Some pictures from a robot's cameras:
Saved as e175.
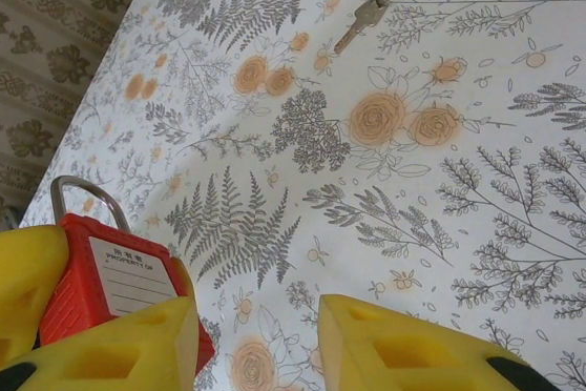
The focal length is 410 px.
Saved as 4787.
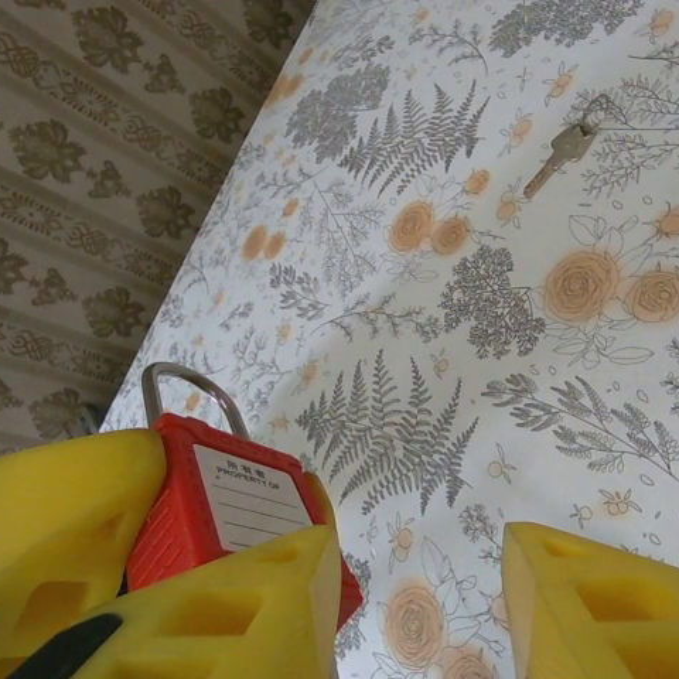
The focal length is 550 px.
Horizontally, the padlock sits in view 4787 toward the left.
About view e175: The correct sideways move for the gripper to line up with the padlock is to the left.
